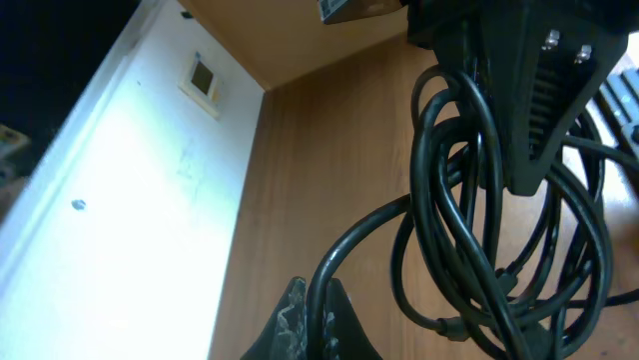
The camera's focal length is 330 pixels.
From the camera's point of view, which is nearer: the spot at column 155, row 40 or the spot at column 400, row 178?
A) the spot at column 400, row 178
B) the spot at column 155, row 40
Answer: A)
From the camera's point of view, which is nearer: the spot at column 83, row 150 or the spot at column 302, row 210?
A) the spot at column 302, row 210
B) the spot at column 83, row 150
Answer: B)
From the camera's point of view, which is nearer: the spot at column 144, row 108 or the spot at column 525, row 77?
A) the spot at column 525, row 77
B) the spot at column 144, row 108
Answer: A)
i need the depth for the spot at column 269, row 274
A) 26.5 in
B) 15.9 in
Answer: A)
how far apart the spot at column 83, row 150 and the spot at column 302, row 210
A) 16.3 in
B) 35.2 in
Answer: A)
